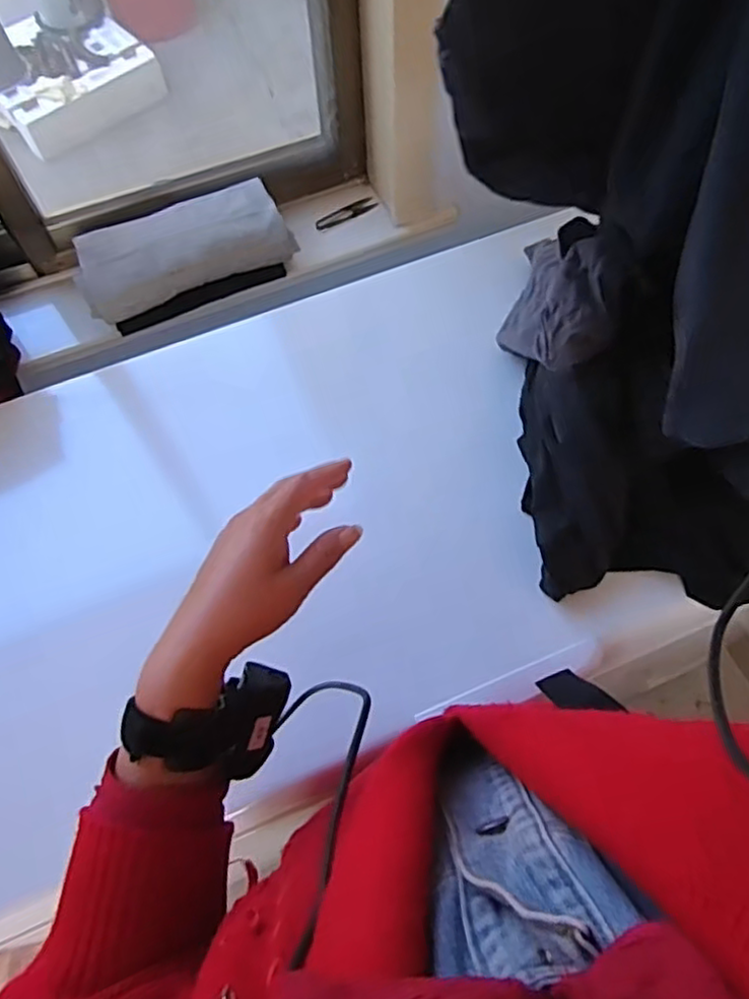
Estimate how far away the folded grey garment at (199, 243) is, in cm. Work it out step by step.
Opposite edges: (79, 288), (281, 214)
Actual span ≈ 29.1 cm
Apparent span = √((281 - 79)² + (288 - 214)²) = 215 px
Focal length ≈ 690 px
Distance = focal length · actual span / apparent span = 690 · 29.1 / 215 = 93.4 cm
